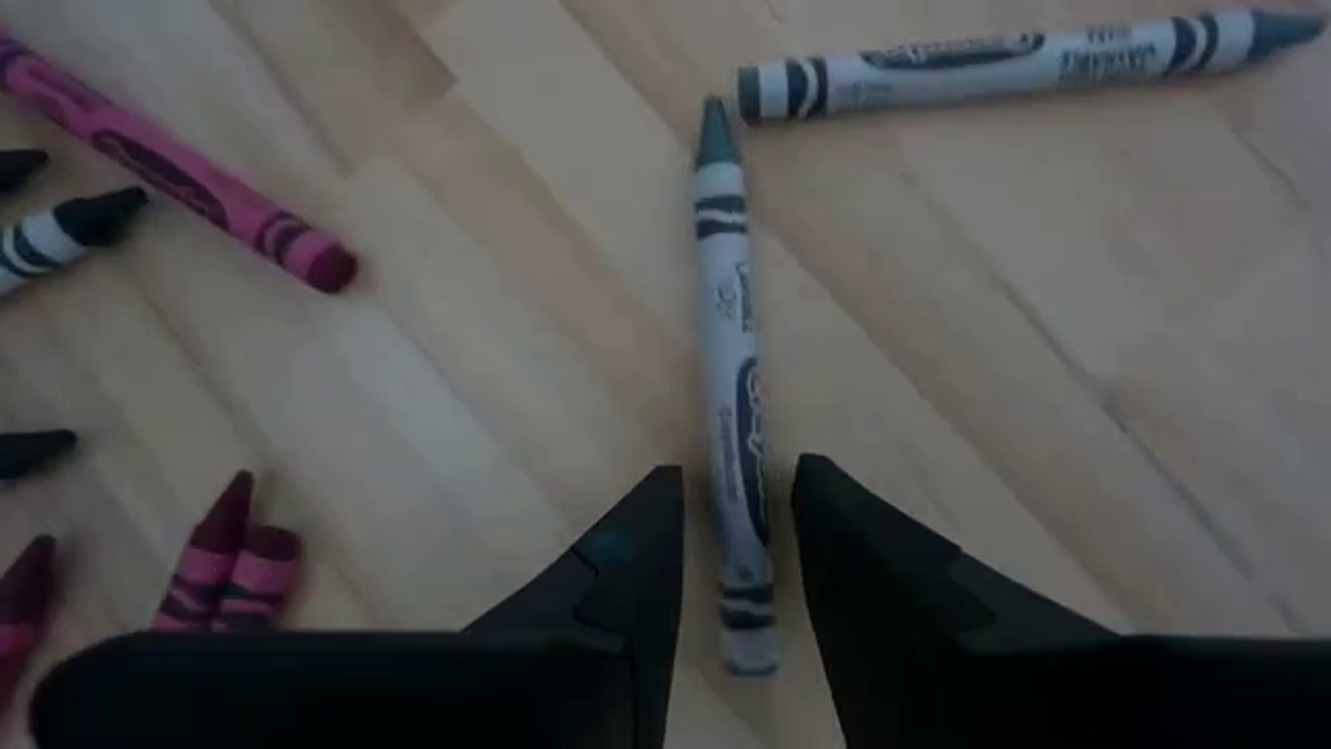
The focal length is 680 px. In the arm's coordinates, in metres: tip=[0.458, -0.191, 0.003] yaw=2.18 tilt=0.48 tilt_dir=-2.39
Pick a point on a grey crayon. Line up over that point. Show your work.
Grey crayon: at (728, 356)
Where the gripper would land: (738, 491)
Offset right in the image ≈ -0.001 m
Offset up in the image ≈ 0.021 m
Image right, in the arm's axes = (cos(yaw), sin(yaw)) = (cos(2.18), sin(2.18)) = (-0.572, 0.820)
Image up, in the arm's axes = (-sin(yaw), cos(yaw)) = (-0.820, -0.572)
Move = offset right * image right + offset up * image up = -0.001 * (-0.572, 0.820) + 0.021 * (-0.820, -0.572) = (-0.017, -0.013) m
New position = tip + move = (0.458, -0.191) + (-0.017, -0.013) = (0.441, -0.204) m
Length of the move = sqrt((-0.017)^2 + (-0.013)^2) = 0.021 m
Lined up before moving (within 0.02 m)? 0.021 >= 0.02, so no
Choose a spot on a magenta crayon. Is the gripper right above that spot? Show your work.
Magenta crayon: at (177, 177)
Where the gripper would land: (738, 491)
Offset right in the image ≈ -0.093 m
Offset up in the image ≈ 0.052 m
Image right, in the arm's axes = (cos(yaw), sin(yaw)) = (cos(2.18), sin(2.18)) = (-0.572, 0.820)
Image up, in the arm's axes = (-sin(yaw), cos(yaw)) = (-0.820, -0.572)
Move = offset right * image right + offset up * image up = -0.093 * (-0.572, 0.820) + 0.052 * (-0.820, -0.572) = (0.011, -0.106) m
New position = tip + move = (0.458, -0.191) + (0.011, -0.106) = (0.469, -0.297) m
Length of the move = sqrt(0.011^2 + (-0.106)^2) = 0.107 m
Lined up (within 0.02 m)? 0.107 >= 0.02, so no
